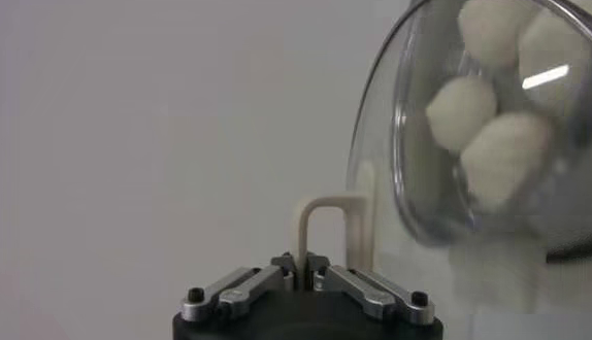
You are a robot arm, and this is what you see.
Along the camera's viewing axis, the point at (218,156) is 58.0 centimetres out.
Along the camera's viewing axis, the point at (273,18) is 59.7 centimetres out.
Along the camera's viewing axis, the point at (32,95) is 59.4 centimetres out.
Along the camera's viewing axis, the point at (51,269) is 56.4 centimetres out.
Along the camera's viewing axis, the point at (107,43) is 60.1 centimetres out.
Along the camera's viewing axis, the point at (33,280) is 56.3 centimetres out.
